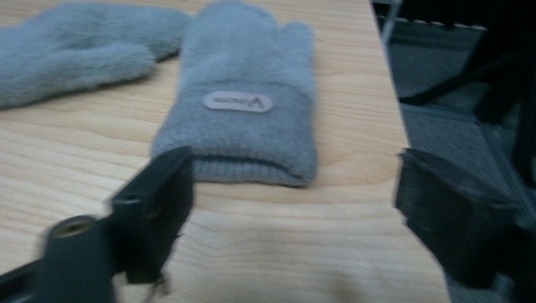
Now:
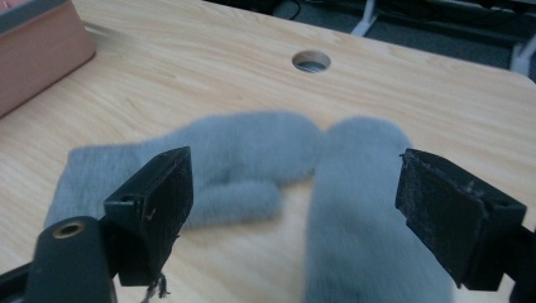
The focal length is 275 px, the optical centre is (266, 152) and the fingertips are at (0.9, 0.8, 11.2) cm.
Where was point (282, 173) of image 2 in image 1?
[151, 39]
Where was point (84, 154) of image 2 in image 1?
out of view
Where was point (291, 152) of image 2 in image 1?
[159, 24]
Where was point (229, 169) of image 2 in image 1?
[90, 38]
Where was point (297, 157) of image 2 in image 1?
[166, 27]
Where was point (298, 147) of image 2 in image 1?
[167, 21]
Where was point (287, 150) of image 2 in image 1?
[155, 23]
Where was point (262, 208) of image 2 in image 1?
[133, 65]
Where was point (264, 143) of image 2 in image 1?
[129, 18]
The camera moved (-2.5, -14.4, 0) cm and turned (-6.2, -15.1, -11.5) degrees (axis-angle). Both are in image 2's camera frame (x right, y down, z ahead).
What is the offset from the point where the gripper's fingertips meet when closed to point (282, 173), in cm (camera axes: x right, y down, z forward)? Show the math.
Same point in image 1: (151, 39)
Lens distortion: small
With the camera's turn undone = (151, 39) rotated by (6.2, 15.1, 11.5) degrees = (252, -3)
Shift in y = -3 − 173 = -176 px
Pixels from centre = -3 − 152 = -155 px
Depth = (focal length × move down − pixels from centre × move ahead) ÷ shift = (275 × (-14.4) − (-155) × 0) ÷ (-176) = (-3960 − 0) ÷ (-176) = -3960 ÷ (-176) = 22.5 cm
Right of the camera = (x − centre x) × depth ÷ focal length = (282 − 266) × 22.5 ÷ 275 = 1.3 cm
Down from the camera = (y − centre y) × depth ÷ focal length = (173 − 152) × 22.5 ÷ 275 = 1.7 cm
Offset = (right, down, depth) − fingertips = (1.3, 1.7, 22.5) − (0.9, 0.8, 11.2) = (0.4, 0.9, 11.3) cm
Between the fingers? no
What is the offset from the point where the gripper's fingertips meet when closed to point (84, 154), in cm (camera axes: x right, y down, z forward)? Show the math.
Same point in image 1: out of view, so can't triangulate
Depth ≈ 23.1 cm
Right of the camera ≈ -15.5 cm
Down from the camera ≈ 0.2 cm
Offset = (right, down, depth) − fingertips = (-15.5, 0.2, 23.1) − (0.9, 0.8, 11.2) = (-16.4, -0.6, 11.9) cm
Between the fingers? no
